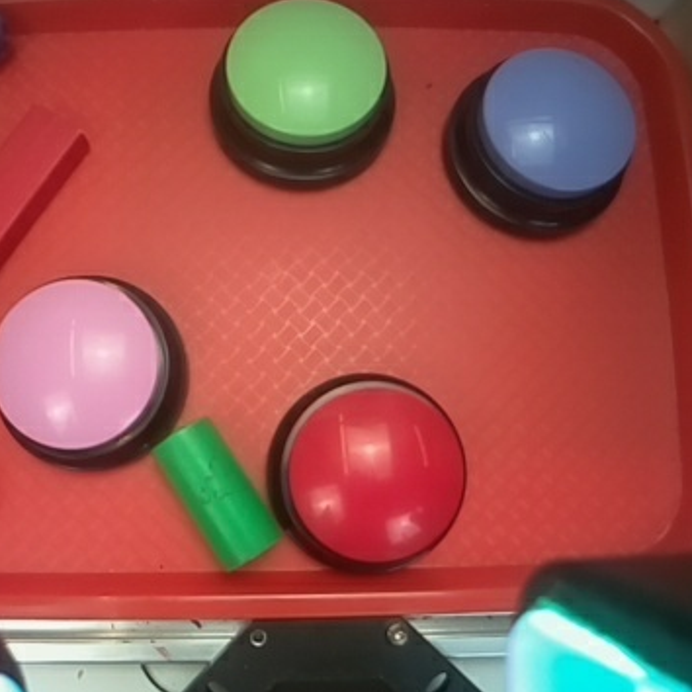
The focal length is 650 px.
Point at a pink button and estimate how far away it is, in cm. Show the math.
Pixel: (81, 368)
Opposite edges: (79, 278), (79, 462)
Size in pixels = 462 - 278 = 184 px
True size ~ 7.7 cm
Distance = focal length * true size / size in pixels = 650 * 7.7 / 184 = 27.2 cm
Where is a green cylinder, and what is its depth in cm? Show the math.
Pixel: (216, 491)
Opposite edges: (177, 430), (257, 558)
Size in pixels = sqrt((257 - 177)**2 + (558 - 430)**2) = 151 px
True size ~ 6.1 cm
Distance = focal length * true size / size in pixels = 650 * 6.1 / 151 = 26.3 cm
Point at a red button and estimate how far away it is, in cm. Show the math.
Pixel: (370, 468)
Opposite edges: (375, 382), (375, 565)
Size in pixels = 565 - 382 = 183 px
True size ~ 7.6 cm
Distance = focal length * true size / size in pixels = 650 * 7.6 / 183 = 27.0 cm
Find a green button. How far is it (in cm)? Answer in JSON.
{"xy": [305, 79], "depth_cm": 27.1}
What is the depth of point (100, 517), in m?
0.289
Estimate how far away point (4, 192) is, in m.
0.289
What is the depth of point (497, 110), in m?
0.280
